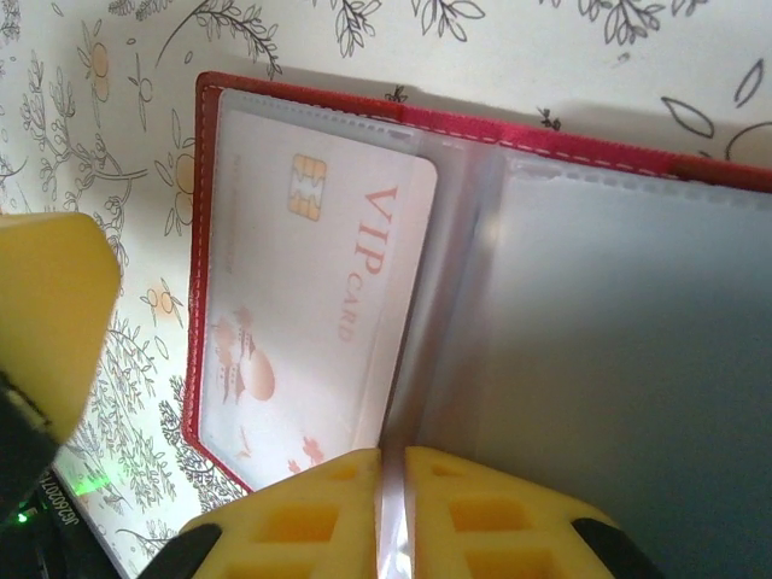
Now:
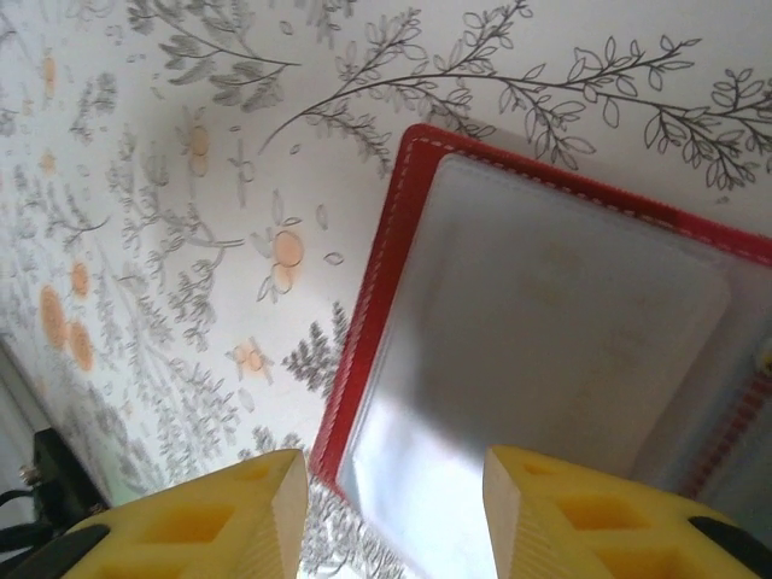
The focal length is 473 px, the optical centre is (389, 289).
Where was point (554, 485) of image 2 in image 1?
on the gripper
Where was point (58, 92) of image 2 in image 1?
out of view
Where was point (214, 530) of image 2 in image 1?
on the gripper
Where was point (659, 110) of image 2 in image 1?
out of view
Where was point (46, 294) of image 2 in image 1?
out of view
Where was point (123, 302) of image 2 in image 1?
hidden
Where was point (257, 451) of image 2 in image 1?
[175, 402]
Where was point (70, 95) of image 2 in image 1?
out of view
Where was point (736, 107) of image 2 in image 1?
out of view
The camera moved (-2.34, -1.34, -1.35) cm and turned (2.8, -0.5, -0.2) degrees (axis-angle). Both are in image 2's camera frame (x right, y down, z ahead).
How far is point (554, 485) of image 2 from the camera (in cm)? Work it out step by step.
Match in image 1: it moves with the camera, so can't triangulate
Estimated depth ≈ 7.3 cm
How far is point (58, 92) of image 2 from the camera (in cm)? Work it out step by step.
Match in image 1: out of view, so can't triangulate
Estimated depth ≈ 23.4 cm
